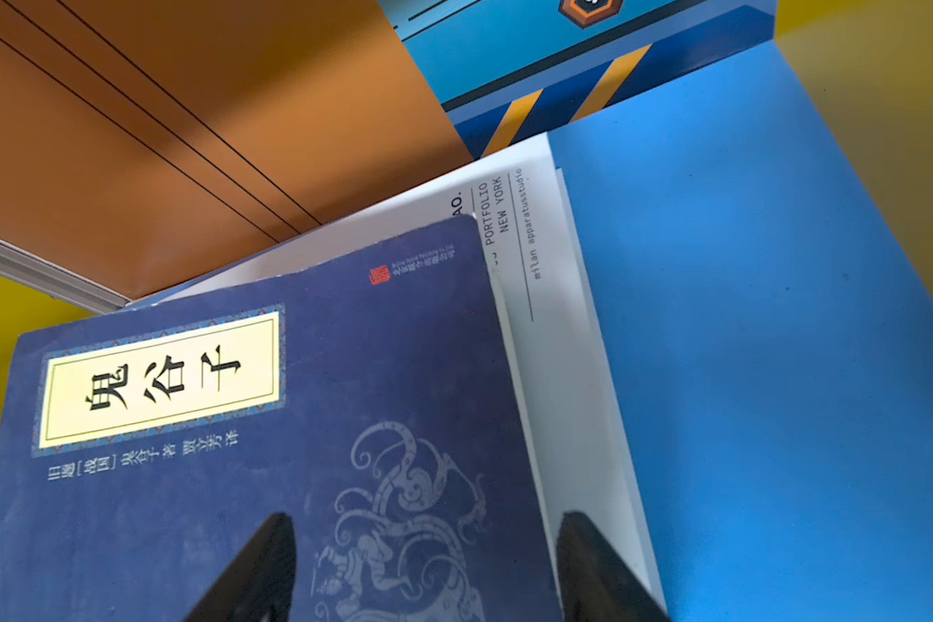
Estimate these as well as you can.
does the tool need to go right to center on the blue board at (862, 532)
Reply YES or NO. Answer: YES
What is the distance that the fingertips are from the navy book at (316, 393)? Tell me briefly. Answer: My estimate: 0.071 m.
How much farther forward along the gripper's axis is the blue board at (862, 532) than the fingertips? Answer in a sentence. Answer: It's 0.020 m.
